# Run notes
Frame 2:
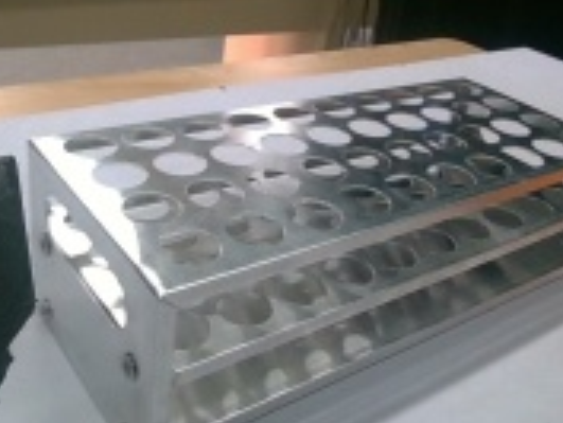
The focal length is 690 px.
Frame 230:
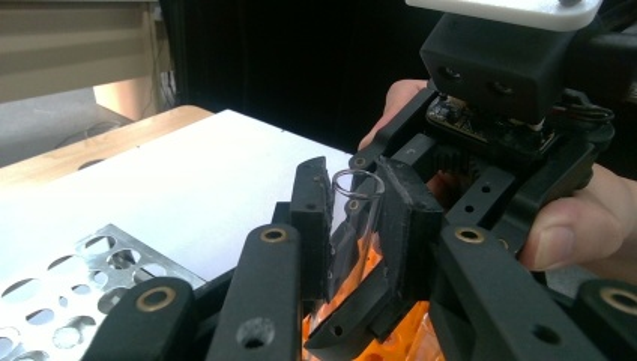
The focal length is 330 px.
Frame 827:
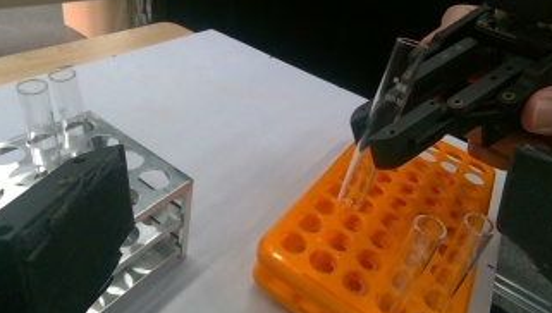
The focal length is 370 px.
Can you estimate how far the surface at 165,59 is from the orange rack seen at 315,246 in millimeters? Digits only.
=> 379
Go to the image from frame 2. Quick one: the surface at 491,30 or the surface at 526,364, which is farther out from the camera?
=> surface at 491,30
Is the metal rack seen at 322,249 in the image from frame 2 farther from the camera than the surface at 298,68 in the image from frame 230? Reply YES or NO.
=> NO.
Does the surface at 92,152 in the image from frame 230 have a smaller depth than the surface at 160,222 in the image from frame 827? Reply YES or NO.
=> NO.
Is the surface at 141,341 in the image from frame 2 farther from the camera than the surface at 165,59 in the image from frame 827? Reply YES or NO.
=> NO.
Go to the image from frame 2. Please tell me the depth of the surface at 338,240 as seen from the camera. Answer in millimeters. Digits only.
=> 223
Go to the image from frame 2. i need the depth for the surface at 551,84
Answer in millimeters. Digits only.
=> 648
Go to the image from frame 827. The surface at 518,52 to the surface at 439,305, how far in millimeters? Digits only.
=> 148
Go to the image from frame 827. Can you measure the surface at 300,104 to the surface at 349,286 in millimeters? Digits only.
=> 298
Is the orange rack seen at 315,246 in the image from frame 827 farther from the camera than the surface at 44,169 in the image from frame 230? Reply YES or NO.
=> NO.
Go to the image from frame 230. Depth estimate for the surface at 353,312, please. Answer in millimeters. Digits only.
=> 99
